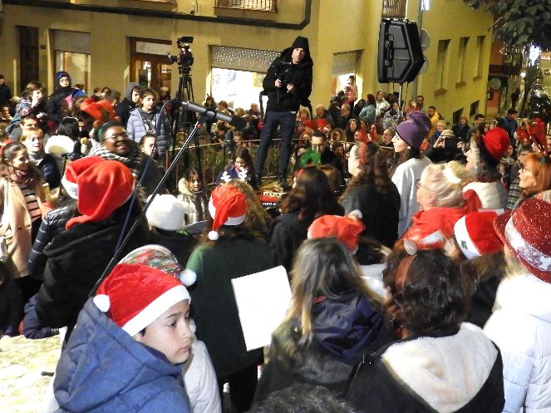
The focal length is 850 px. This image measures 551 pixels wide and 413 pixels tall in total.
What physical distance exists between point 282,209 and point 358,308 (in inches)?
68.5

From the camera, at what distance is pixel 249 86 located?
21.3 meters

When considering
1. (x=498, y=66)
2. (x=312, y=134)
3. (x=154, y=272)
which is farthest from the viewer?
(x=498, y=66)

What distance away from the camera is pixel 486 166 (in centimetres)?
653

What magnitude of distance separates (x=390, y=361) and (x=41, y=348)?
11.5 feet

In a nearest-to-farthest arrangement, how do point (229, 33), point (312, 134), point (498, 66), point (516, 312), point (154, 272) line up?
point (154, 272) → point (516, 312) → point (312, 134) → point (229, 33) → point (498, 66)

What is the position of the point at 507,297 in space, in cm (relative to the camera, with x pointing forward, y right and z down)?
(342, 94, 37)

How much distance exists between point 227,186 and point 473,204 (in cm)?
177

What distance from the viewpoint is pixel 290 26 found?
65.7 feet

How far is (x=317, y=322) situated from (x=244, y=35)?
703 inches

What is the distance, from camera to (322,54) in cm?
2034

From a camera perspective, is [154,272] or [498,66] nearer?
[154,272]

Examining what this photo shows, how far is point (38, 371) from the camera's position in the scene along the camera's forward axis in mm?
5451

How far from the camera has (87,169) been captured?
434 centimetres

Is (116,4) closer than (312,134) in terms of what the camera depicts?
No

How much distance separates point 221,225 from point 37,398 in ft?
5.80

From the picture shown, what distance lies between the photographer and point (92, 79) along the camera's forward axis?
22974 mm

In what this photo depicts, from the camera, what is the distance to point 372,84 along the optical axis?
2308cm

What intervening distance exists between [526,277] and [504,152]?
14.9 ft

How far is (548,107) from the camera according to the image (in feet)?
121

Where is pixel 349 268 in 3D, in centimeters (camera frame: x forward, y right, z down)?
(359, 31, 26)

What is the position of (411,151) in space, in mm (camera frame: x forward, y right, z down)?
(7003, 1126, -453)

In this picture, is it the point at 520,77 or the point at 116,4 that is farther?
the point at 520,77
